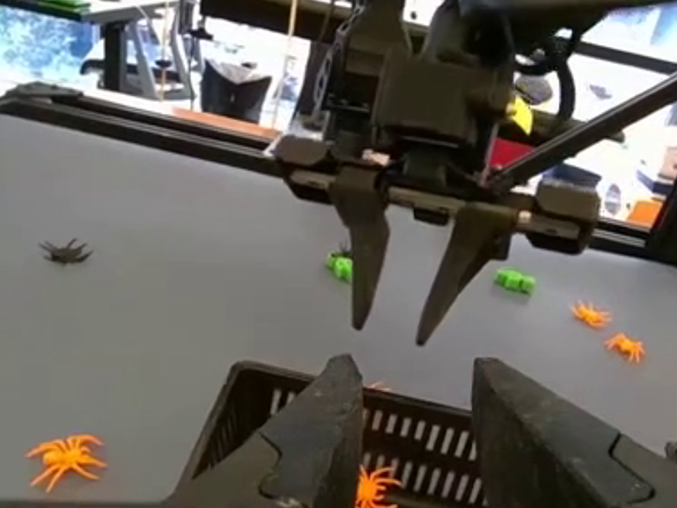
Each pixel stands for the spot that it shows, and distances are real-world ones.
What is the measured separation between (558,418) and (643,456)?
0.01 meters

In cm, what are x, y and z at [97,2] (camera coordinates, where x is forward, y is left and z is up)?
(190.2, 76.4, 79.6)

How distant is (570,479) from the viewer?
6.2cm

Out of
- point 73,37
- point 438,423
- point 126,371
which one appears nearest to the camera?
point 438,423

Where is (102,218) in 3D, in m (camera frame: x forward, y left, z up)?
(0.481, 0.191, 0.028)

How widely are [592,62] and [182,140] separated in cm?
316.5

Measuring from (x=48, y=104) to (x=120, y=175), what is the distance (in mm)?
171

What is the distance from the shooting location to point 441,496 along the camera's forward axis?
280 mm

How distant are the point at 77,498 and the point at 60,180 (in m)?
0.35

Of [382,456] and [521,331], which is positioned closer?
[382,456]

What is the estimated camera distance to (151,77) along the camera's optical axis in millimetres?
2415

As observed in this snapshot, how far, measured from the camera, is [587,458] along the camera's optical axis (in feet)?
0.21

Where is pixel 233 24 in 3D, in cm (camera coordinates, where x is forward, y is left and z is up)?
(103.6, 18.1, 39.6)

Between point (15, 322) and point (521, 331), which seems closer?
point (15, 322)

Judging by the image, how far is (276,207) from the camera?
1.852ft

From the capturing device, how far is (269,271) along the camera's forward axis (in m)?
0.46

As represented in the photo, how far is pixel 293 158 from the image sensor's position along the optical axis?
0.34 metres

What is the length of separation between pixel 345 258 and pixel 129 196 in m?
0.20

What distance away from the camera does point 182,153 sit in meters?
0.64

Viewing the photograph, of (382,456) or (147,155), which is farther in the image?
(147,155)

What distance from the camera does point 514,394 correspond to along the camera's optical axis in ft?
0.27

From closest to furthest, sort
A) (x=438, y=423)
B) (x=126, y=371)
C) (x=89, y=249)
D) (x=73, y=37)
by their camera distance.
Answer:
(x=438, y=423), (x=126, y=371), (x=89, y=249), (x=73, y=37)

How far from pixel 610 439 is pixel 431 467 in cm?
22.4
